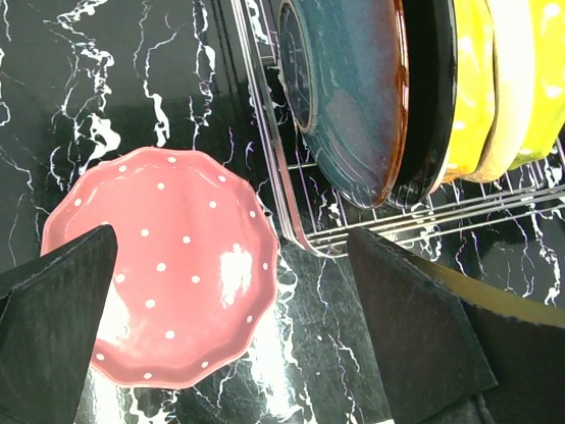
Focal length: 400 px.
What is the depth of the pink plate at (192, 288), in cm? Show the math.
Actual size: about 19.2 cm
Edge pixels: (120, 158), (215, 369)
Size in the image = sqrt((215 - 120)^2 + (369 - 158)^2) = 231 px
Depth = focal length * actual size / size in the image = 400 * 19.2 / 231 = 33.2 cm
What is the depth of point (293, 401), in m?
0.34
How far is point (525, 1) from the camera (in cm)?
20.7
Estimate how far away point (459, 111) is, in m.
0.23
